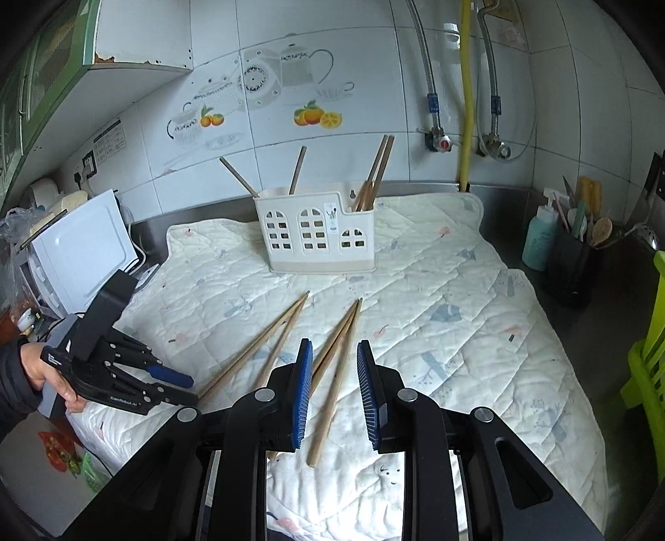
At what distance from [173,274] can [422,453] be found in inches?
24.06

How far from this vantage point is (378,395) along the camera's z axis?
8.1cm

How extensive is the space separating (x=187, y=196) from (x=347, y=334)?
0.557 m

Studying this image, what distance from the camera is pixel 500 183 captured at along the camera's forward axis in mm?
467

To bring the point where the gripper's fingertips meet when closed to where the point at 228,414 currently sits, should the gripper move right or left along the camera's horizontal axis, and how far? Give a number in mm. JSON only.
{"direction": "left", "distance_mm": 34}

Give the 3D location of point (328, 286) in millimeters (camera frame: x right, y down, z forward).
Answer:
(-5, 5, 409)

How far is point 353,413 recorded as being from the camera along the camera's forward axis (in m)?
0.226

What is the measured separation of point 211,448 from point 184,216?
670 millimetres

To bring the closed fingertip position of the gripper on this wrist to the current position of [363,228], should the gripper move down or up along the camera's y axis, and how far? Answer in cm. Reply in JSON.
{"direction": "up", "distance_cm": 12.2}

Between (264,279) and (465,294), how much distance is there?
0.339 meters

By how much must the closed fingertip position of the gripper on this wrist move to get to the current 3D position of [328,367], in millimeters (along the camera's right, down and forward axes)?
(-5, 59, 150)

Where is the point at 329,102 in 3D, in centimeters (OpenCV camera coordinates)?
(-0.3, -36.7, 42.7)

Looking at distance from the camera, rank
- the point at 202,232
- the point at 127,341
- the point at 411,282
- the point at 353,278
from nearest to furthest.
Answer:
1. the point at 127,341
2. the point at 411,282
3. the point at 353,278
4. the point at 202,232

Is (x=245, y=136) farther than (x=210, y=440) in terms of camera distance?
Yes

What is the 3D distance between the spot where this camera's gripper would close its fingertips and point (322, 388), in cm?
14.8

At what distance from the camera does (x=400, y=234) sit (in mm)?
529

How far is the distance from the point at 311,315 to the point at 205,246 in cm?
40.2

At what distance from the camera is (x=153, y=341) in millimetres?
335

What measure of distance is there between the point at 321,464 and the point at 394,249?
15.61 inches

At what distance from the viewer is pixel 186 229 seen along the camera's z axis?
1.906 ft

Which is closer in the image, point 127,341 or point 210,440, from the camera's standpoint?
point 210,440

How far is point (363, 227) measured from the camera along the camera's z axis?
1.286 ft

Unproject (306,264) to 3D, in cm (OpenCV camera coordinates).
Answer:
(-4.4, -3.2, 44.3)

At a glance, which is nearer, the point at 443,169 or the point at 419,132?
the point at 419,132

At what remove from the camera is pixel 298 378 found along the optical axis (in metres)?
0.091

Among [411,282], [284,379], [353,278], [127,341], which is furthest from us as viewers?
[353,278]

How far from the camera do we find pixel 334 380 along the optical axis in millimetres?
262
